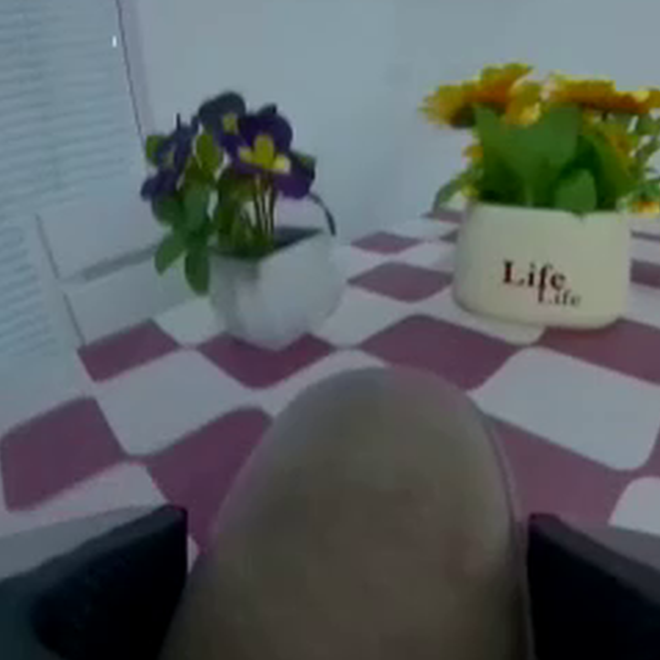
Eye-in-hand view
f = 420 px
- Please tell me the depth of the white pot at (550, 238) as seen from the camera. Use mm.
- About 226 millimetres.
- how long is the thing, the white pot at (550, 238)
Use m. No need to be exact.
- close to 0.11 metres
